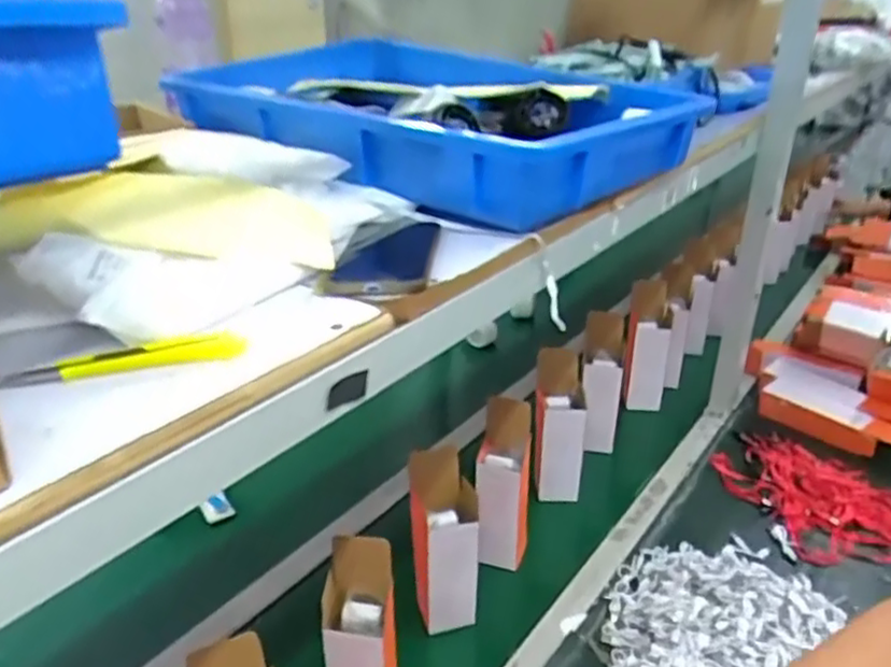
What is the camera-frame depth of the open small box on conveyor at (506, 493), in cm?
101.0
